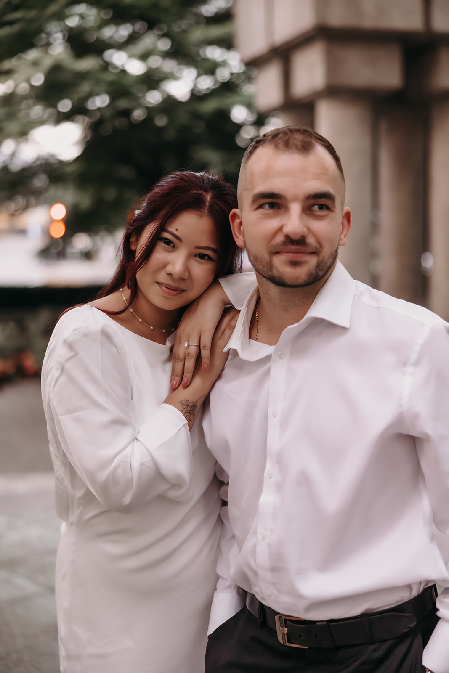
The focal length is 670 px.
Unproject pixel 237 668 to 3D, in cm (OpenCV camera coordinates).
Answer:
(4, 107, 218)

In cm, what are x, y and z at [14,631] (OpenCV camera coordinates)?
(-125, 176, 401)

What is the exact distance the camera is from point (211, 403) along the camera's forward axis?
233cm

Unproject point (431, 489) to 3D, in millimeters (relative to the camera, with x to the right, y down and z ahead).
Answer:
(609, 452, 1981)

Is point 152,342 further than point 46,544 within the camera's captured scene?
No

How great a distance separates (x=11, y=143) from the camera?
12812 mm

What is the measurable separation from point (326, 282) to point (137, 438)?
0.78 m

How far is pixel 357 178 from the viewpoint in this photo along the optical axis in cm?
686

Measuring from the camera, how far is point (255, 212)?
6.67 ft

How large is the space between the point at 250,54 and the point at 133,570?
6479 mm

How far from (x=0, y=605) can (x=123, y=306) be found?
279 centimetres

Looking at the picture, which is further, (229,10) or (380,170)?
(229,10)

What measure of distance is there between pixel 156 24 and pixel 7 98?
9.94ft

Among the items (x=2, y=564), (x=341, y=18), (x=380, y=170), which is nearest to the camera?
(x=2, y=564)

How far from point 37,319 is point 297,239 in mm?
12073

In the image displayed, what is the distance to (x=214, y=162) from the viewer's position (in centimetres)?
1233

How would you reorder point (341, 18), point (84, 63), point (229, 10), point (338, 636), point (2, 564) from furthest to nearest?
point (229, 10) → point (84, 63) → point (341, 18) → point (2, 564) → point (338, 636)

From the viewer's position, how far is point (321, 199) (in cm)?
198

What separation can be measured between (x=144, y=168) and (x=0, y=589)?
32.2 feet

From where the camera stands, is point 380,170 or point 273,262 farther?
point 380,170

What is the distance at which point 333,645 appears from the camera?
198cm

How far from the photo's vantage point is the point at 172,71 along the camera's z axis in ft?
40.1

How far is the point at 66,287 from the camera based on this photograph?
562 inches
